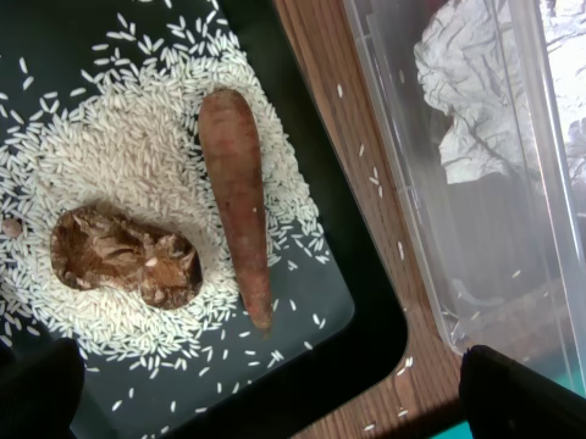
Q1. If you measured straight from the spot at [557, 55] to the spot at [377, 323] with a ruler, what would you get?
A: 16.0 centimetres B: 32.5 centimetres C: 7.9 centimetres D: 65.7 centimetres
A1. A

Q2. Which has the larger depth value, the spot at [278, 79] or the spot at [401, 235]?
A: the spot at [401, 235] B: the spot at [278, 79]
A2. A

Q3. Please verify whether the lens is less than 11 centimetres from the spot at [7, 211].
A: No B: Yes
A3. A

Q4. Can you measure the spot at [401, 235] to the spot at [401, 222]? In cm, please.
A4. 0.8 centimetres

